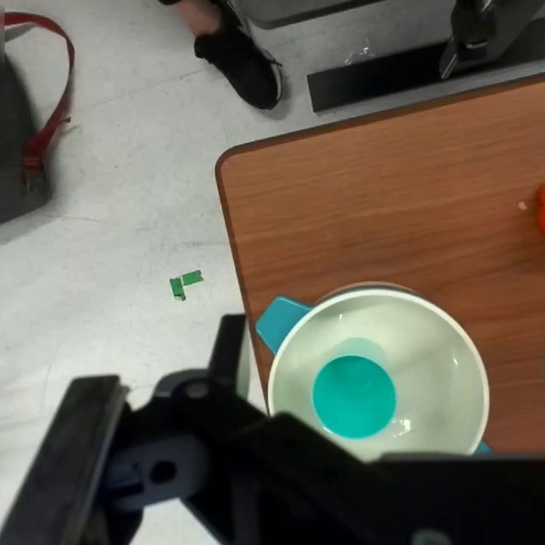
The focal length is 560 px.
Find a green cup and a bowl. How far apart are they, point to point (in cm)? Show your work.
Green cup: at (353, 398), depth: about 36.6 cm
Bowl: at (437, 378), depth: about 36.9 cm
Offset across the image: about 5.8 cm
Depth offset = 36.9 - 36.6 = 0.3 cm
Total distance = sqrt(offset across the image^2 + depth offset^2) = sqrt(5.8^2 + 0.3^2) = 5.8 cm
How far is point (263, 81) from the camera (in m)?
0.987
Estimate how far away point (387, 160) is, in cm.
36.2
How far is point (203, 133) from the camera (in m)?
1.131
